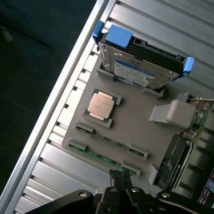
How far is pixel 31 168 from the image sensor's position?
1.168ft

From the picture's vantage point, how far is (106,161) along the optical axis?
32.1 cm

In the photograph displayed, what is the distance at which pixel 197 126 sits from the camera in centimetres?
27.0

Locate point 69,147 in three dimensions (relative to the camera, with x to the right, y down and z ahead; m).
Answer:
(-0.068, 0.074, 0.322)

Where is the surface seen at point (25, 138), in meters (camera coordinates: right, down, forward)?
(-0.566, 0.218, 1.221)

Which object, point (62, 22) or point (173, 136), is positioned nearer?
point (173, 136)

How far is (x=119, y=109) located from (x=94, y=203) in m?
0.253

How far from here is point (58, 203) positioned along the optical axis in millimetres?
88

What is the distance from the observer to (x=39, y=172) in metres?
0.356

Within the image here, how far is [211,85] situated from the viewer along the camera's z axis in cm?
35.0

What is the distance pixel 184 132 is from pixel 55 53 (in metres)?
1.165

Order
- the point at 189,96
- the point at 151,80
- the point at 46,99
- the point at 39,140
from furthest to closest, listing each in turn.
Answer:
1. the point at 46,99
2. the point at 39,140
3. the point at 189,96
4. the point at 151,80

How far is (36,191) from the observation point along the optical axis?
355mm

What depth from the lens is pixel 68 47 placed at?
125.4 centimetres

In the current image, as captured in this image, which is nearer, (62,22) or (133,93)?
(133,93)

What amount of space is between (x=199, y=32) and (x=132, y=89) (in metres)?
0.186

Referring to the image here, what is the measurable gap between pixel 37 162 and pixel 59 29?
3.781 feet
